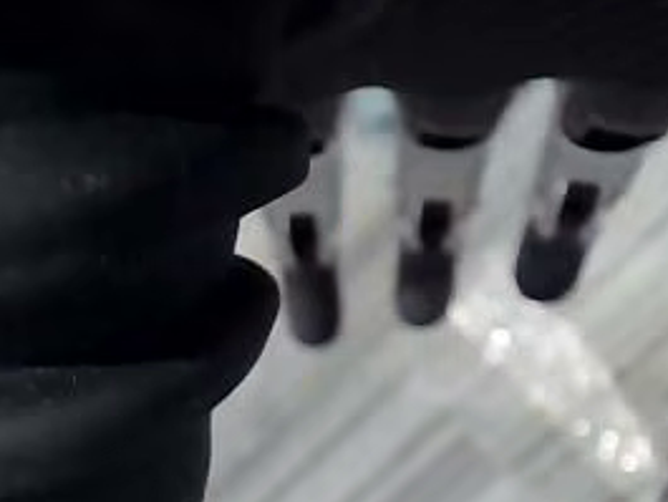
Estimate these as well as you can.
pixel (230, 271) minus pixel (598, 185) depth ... -7.8cm
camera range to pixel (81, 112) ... 5.4cm
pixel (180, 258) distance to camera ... 6.0cm
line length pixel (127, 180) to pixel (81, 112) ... 0.5cm
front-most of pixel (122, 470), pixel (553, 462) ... Pixel (122, 470)
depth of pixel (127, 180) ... 5.5cm
